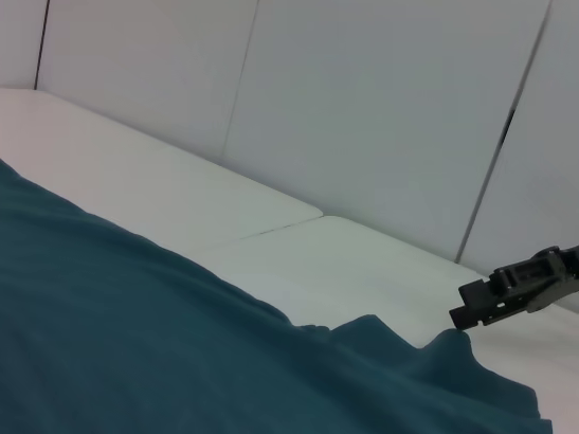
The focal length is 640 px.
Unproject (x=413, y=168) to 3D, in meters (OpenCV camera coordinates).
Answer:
(0.166, -0.065, 0.861)

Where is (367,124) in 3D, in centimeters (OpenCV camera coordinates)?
(10.7, -12.7, 88.1)

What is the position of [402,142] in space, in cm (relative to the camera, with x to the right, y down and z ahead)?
(15.2, -10.0, 86.2)

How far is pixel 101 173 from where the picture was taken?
79.2cm

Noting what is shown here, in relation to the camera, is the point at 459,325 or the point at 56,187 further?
the point at 56,187

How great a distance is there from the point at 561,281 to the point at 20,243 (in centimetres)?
45.7

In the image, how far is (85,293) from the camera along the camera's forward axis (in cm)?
49.5

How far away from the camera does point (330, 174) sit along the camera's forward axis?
0.918 m

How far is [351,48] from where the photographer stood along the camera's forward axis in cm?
87.5

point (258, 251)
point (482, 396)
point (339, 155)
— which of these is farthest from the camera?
point (339, 155)

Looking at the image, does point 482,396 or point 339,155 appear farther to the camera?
point 339,155

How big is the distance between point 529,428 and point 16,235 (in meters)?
0.436

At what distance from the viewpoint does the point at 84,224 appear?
603 mm

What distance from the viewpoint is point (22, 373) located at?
0.385 meters

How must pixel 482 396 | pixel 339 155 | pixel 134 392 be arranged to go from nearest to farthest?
pixel 134 392 < pixel 482 396 < pixel 339 155

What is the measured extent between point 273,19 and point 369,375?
60.3 centimetres

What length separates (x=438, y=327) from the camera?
624 millimetres

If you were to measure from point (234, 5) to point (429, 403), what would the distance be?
0.681 m

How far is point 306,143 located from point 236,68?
158mm

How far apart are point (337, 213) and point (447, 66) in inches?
9.85

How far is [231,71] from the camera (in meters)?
0.967

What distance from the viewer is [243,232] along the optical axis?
0.733 meters

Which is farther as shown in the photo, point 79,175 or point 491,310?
point 79,175
